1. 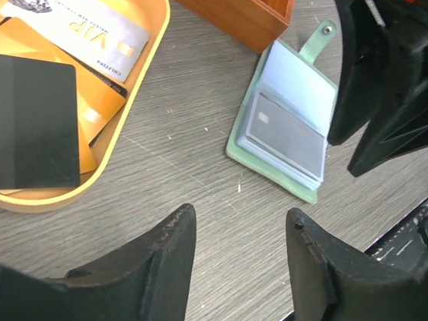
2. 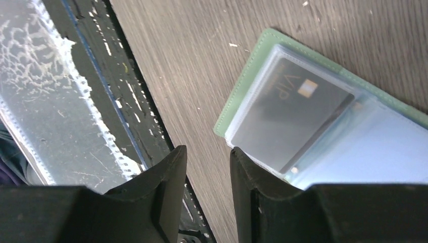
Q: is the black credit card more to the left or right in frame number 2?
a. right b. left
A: a
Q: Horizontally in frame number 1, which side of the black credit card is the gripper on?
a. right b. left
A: a
